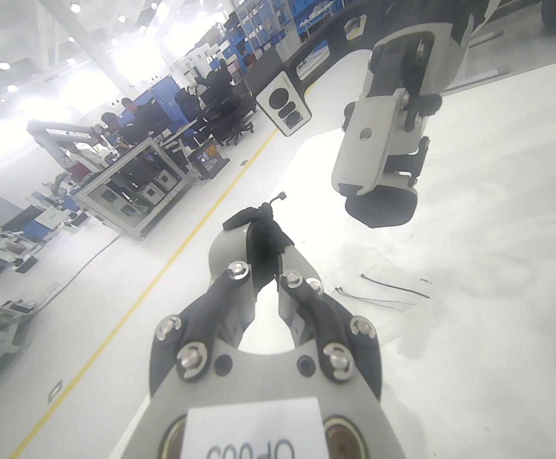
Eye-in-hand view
Camera-to-point at (92, 319) range?
(A) 1.20 meters
(B) 2.09 meters

B

Camera-to-point at (110, 373) range?
(A) 2.35 meters
(B) 1.45 meters
(C) 3.82 meters

B

Camera-to-point at (452, 141) range?
(A) 0.19 meters
(B) 0.38 meters

B

Camera-to-point at (471, 392) range?
(A) 0.18 meters
(B) 0.71 meters
(C) 0.09 meters
(D) 0.36 meters

A

Camera-to-point at (305, 57) range?
(A) 0.16 meters
(B) 0.27 meters

A

Camera-to-point at (138, 173) range?
(A) 6.95 meters
(B) 4.46 meters
(C) 2.87 meters

C

